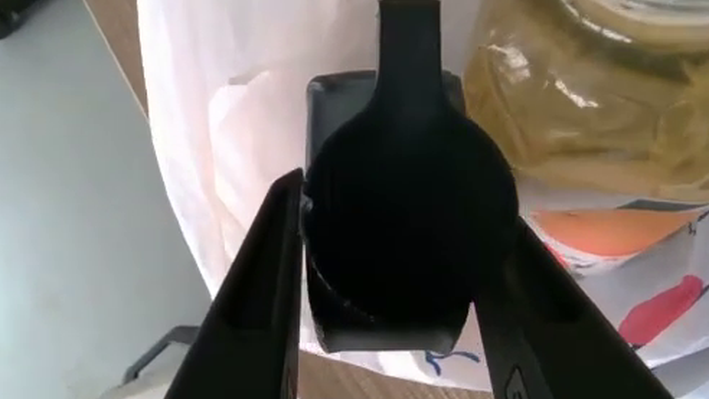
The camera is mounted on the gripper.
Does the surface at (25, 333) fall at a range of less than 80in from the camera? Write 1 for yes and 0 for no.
1
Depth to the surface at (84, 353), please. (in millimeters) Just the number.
1067
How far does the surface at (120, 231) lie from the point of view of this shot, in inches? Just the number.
45.7
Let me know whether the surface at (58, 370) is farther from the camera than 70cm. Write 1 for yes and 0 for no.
1
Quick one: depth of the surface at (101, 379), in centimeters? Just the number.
103.9
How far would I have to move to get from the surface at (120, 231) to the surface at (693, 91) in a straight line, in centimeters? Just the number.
126.4
